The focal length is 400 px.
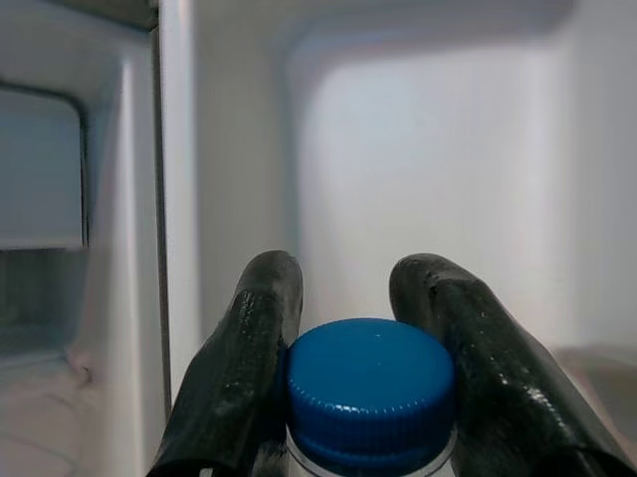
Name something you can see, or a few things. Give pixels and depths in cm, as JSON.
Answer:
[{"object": "blue cap", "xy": [371, 397], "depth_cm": 5.8}]

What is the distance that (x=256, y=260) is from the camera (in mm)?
96

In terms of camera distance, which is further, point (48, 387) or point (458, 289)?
point (48, 387)

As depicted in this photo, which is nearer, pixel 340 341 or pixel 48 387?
pixel 340 341

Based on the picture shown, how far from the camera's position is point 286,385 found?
0.063 meters

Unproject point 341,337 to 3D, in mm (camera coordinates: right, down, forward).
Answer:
(4, 18, 69)

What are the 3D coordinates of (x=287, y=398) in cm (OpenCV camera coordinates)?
(-0.5, 2.6, 6.3)

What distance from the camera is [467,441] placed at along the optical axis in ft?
0.206

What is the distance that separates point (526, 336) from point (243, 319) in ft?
0.152

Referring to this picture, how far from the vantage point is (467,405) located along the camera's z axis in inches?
2.46

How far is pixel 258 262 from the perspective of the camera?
9.4cm

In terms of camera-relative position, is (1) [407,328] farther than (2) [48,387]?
No

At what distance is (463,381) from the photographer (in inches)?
2.49

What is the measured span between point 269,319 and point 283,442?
0.063 feet

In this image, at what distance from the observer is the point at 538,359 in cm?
6.0

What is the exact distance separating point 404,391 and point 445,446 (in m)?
0.013

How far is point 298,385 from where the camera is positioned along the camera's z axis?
61mm
